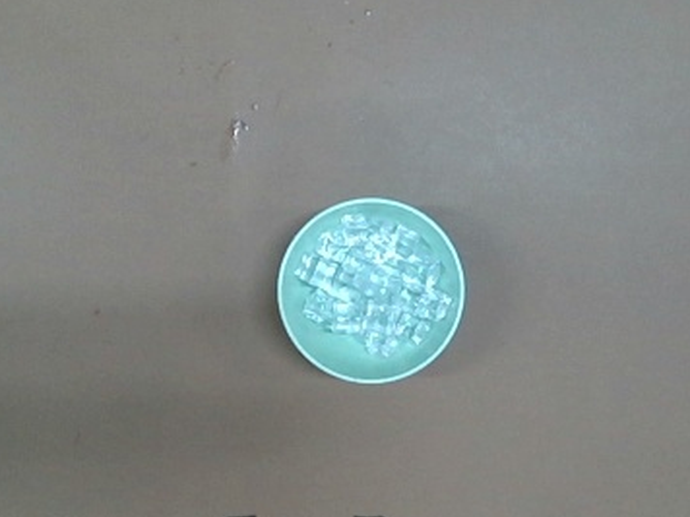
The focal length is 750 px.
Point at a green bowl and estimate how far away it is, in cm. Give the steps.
Position in the image: (301, 326)
Endpoints: (278, 290), (464, 290)
Size in the image = 464 - 278 = 186 px
Real size ≈ 13.8 cm
Distance from the camera = focal length · real size / size in the image = 750 · 13.8 / 186 = 55.6 cm
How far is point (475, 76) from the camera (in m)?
0.57
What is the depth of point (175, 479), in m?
0.61
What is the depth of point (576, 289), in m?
0.59
